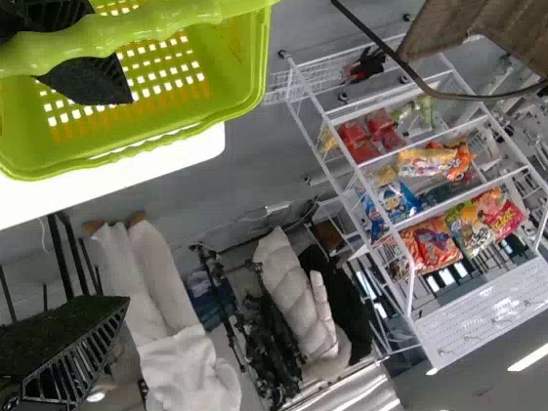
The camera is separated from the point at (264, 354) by 3.09 m.
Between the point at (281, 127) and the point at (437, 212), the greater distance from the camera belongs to the point at (281, 127).
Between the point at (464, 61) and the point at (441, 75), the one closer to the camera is the point at (441, 75).
